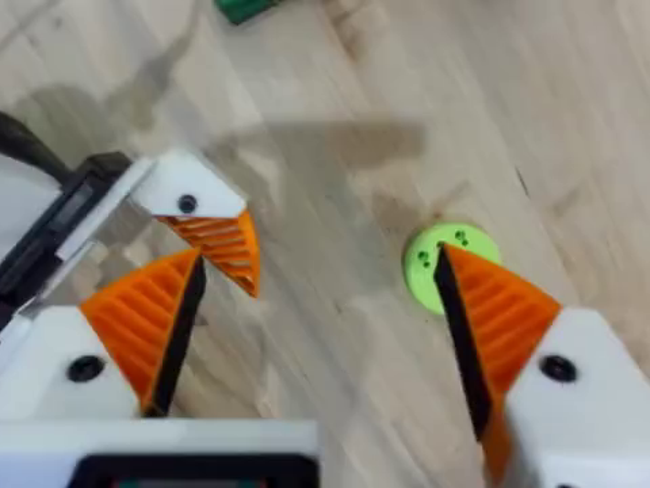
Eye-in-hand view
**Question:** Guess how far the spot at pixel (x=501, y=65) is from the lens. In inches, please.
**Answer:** about 17.5 inches

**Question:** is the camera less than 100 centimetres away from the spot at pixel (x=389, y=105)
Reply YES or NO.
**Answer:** YES

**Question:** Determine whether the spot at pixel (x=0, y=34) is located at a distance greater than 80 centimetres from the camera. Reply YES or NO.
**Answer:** NO

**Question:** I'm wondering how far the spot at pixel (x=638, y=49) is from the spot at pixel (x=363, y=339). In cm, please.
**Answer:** about 36.6 centimetres

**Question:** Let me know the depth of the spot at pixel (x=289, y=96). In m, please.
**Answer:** about 0.433 metres

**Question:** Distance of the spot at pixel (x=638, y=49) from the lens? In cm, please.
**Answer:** about 45.2 centimetres

